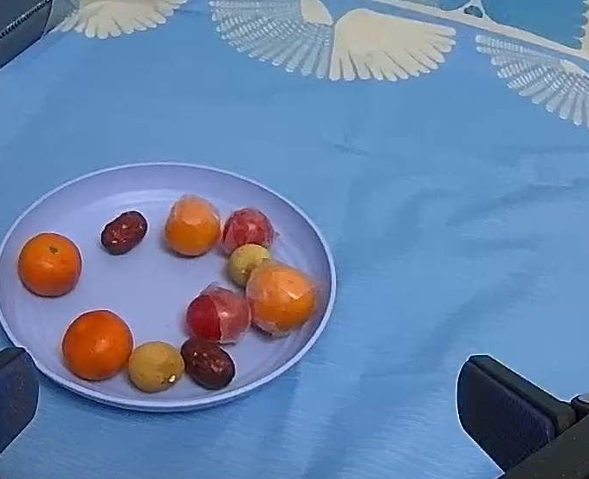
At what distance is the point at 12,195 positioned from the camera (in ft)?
1.410

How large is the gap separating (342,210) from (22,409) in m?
0.362

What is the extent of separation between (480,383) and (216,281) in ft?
0.907

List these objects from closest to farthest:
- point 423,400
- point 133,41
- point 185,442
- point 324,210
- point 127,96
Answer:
point 185,442
point 423,400
point 324,210
point 127,96
point 133,41

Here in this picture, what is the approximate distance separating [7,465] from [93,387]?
0.062 metres

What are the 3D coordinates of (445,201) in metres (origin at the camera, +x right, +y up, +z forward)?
(0.113, 0.028, 0.478)

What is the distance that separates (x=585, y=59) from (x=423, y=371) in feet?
1.645

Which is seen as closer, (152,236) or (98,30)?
(152,236)

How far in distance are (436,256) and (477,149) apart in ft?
0.477

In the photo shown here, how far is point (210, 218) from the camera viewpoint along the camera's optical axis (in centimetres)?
39.3

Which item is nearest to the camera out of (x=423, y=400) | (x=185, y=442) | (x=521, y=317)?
(x=185, y=442)

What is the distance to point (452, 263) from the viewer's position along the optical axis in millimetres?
426

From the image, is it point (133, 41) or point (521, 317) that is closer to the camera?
point (521, 317)

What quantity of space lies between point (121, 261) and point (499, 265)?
248mm

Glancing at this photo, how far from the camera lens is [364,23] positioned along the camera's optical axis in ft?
2.198

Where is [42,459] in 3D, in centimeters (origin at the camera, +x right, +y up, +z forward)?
(-12.1, -10.9, 28.6)

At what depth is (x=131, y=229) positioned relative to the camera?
1.291 feet

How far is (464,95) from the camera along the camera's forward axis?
1.959 feet

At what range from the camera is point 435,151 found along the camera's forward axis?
52.7cm

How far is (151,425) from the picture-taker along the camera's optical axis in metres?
0.311

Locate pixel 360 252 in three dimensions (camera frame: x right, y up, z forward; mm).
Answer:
(44, -9, 429)

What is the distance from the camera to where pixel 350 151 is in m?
0.516

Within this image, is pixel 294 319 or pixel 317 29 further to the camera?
pixel 317 29
